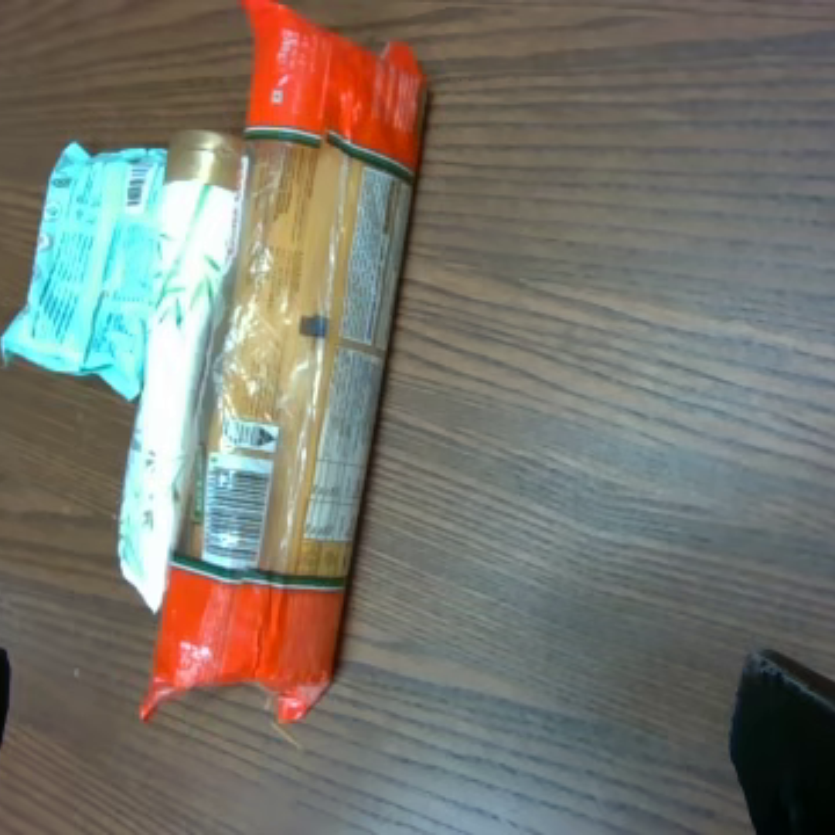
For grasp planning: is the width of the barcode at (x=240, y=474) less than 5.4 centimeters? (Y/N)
Y
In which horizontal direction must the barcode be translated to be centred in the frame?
right
